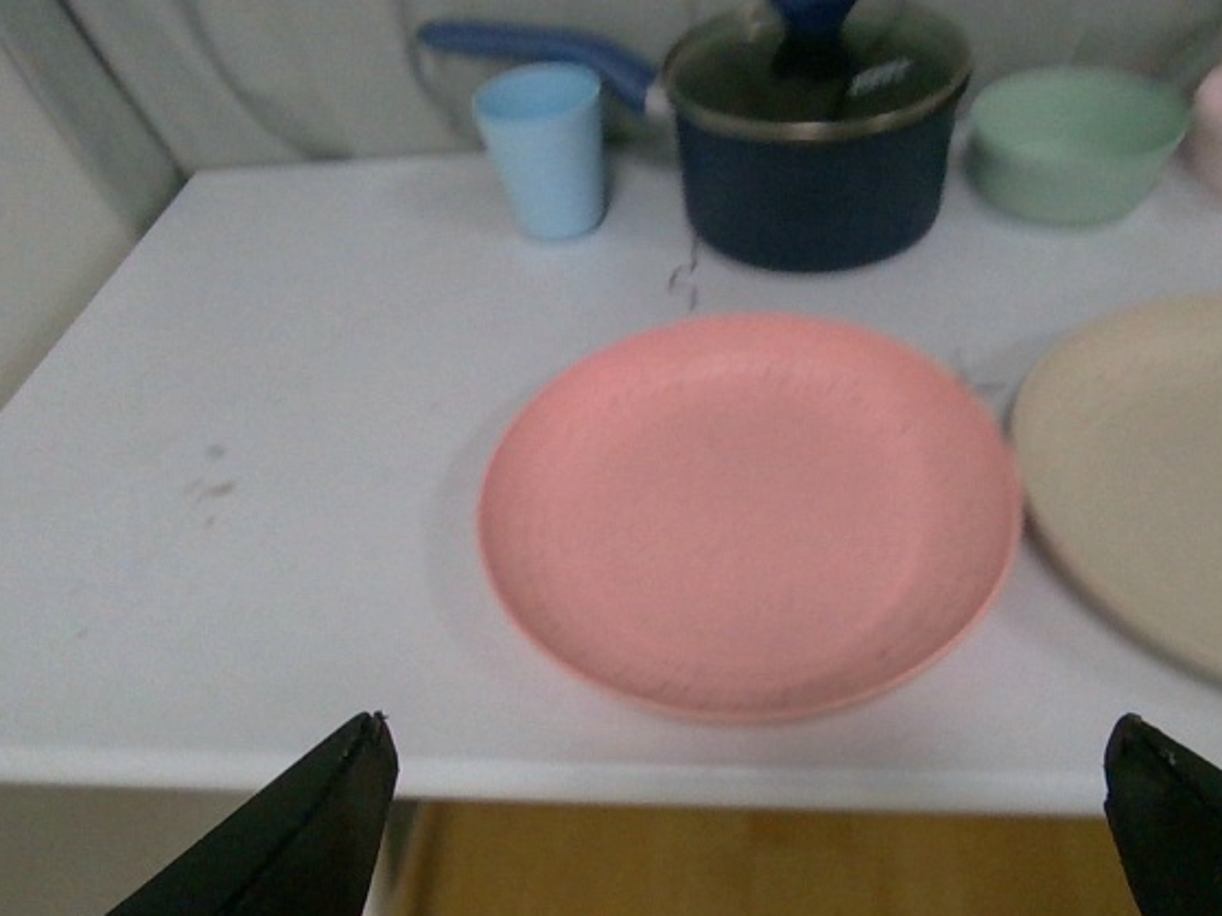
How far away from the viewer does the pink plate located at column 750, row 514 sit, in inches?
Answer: Roughly 16.0 in from the viewpoint.
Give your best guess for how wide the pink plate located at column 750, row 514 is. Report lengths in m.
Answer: That'd be about 0.224 m.
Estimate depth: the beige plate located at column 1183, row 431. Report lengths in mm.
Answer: I'd estimate 397 mm.
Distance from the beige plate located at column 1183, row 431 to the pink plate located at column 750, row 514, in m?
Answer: Looks like 0.202 m.
